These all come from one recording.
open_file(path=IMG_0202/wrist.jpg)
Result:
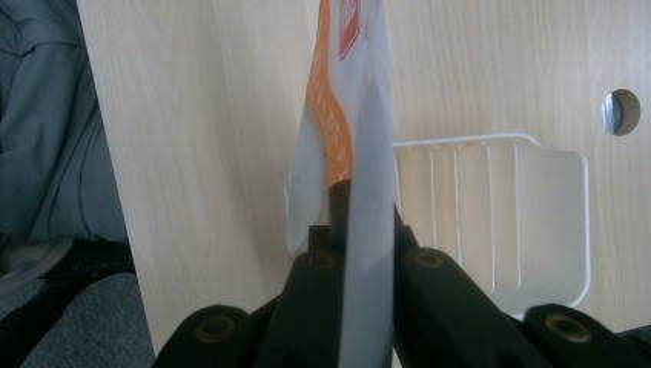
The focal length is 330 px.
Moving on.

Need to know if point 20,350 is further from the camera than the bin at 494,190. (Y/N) Y
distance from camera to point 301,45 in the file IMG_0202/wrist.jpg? 30.6 centimeters
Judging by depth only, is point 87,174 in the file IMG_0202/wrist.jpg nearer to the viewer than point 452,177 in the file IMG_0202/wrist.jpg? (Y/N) N
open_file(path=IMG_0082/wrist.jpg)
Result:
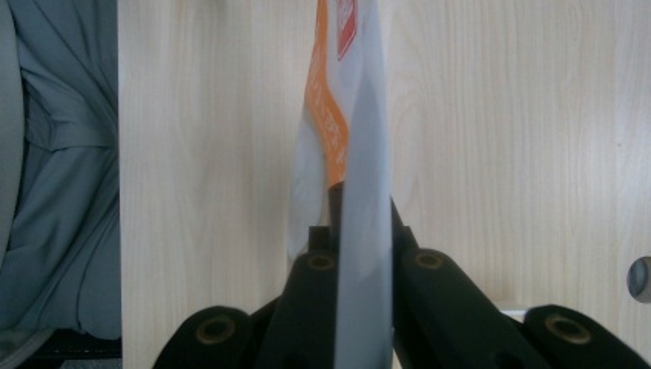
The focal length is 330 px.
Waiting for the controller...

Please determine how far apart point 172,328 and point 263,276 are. 8.7 centimeters
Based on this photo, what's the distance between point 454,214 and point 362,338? 27.6 centimeters
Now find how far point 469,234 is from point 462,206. 2.7 centimeters
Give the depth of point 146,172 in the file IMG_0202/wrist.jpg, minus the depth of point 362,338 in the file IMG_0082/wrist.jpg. 22.9 centimeters
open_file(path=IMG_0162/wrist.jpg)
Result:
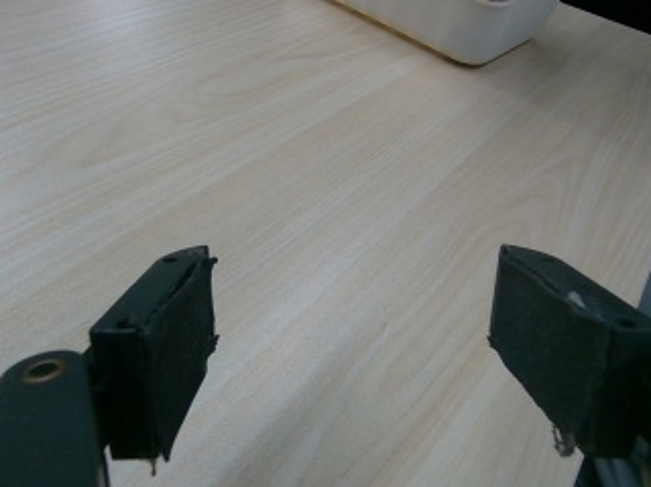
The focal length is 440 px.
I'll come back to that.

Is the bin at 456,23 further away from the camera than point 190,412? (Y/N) Y
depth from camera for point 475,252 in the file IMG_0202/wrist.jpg 28.6 centimeters
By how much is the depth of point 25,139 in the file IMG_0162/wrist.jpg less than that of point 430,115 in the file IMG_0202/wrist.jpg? 10.3 centimeters
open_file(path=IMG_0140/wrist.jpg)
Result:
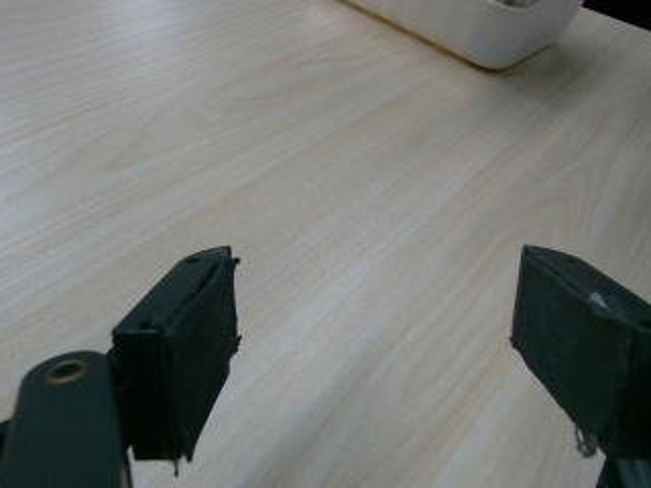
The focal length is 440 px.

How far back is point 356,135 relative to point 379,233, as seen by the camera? 5.2 centimeters
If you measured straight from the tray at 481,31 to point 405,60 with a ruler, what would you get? 5.8 centimeters
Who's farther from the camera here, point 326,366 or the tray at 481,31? The tray at 481,31
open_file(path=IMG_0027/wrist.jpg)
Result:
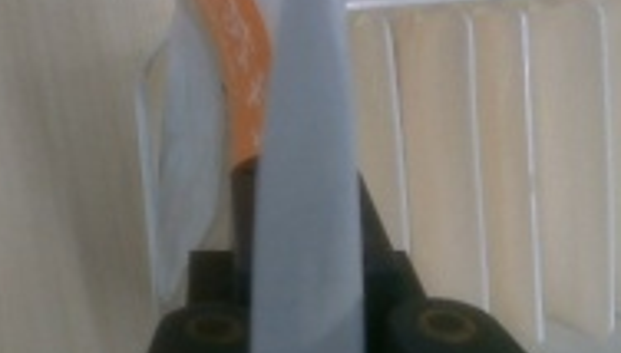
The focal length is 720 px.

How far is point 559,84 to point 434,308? 21.3 centimeters
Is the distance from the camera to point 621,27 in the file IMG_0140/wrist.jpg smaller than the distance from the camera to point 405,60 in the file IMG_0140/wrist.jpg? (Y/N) N
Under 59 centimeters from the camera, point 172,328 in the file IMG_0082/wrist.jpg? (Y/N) Y
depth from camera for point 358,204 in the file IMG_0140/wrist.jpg 22.9 centimeters
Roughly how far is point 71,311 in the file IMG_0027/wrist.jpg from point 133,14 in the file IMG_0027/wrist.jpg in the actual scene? 12.9 centimeters
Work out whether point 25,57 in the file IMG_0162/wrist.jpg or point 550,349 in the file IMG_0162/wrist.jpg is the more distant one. Point 25,57 in the file IMG_0162/wrist.jpg
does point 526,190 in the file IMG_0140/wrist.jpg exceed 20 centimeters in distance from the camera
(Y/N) Y
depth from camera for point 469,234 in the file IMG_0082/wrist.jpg 32.0 centimeters
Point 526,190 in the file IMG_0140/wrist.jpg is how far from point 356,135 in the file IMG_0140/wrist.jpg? 10.5 centimeters
